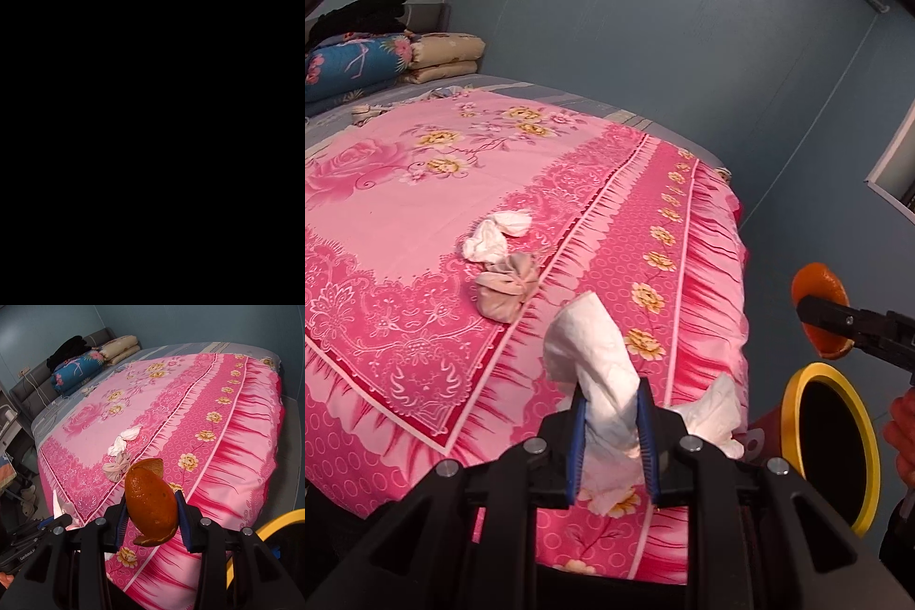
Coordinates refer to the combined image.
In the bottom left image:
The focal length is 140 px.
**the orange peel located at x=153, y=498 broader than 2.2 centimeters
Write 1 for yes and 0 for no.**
1

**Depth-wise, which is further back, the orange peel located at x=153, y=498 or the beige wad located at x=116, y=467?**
the beige wad

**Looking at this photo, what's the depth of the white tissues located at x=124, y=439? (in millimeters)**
450 millimeters or so.

